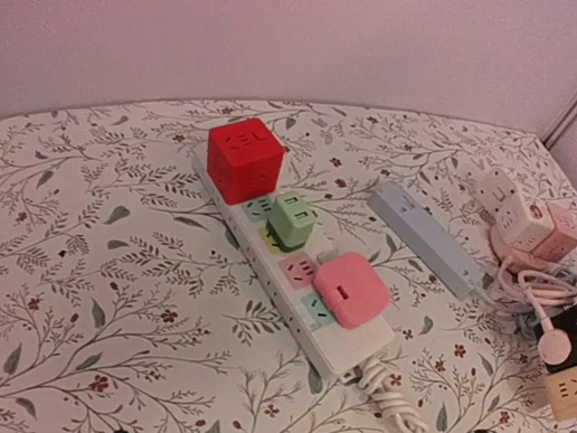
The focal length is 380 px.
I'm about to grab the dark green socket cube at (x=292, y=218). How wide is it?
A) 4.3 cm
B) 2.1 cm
A)
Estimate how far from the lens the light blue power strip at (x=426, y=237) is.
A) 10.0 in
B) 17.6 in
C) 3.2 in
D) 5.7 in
B)
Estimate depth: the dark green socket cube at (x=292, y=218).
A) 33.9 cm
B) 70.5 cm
A)
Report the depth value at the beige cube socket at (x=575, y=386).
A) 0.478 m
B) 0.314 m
B)
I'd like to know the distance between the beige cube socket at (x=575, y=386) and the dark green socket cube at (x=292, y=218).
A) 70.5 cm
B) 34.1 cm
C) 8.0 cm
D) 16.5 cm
B)
